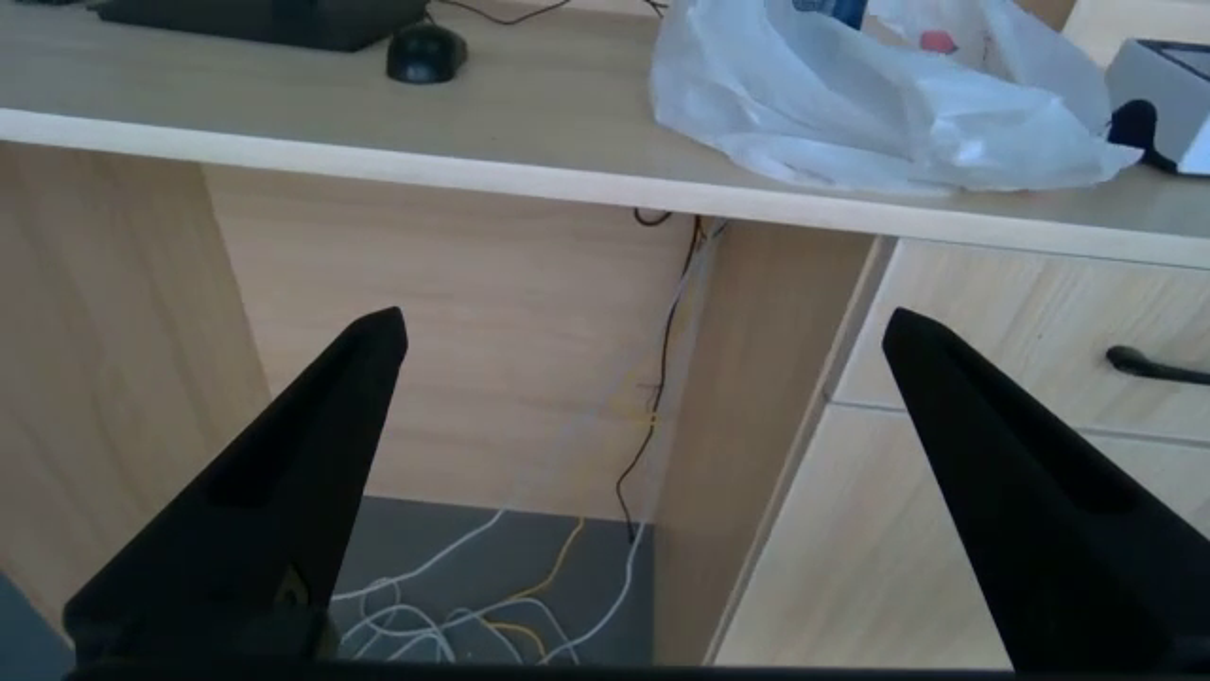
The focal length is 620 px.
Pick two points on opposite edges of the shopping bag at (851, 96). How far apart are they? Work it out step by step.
True size ~ 29.0 cm
Opposite edges: (651, 96), (1106, 96)
Size in pixels = 1106 - 651 = 455 px
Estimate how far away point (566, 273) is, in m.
0.918
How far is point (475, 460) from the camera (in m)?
1.188
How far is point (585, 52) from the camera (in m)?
0.558
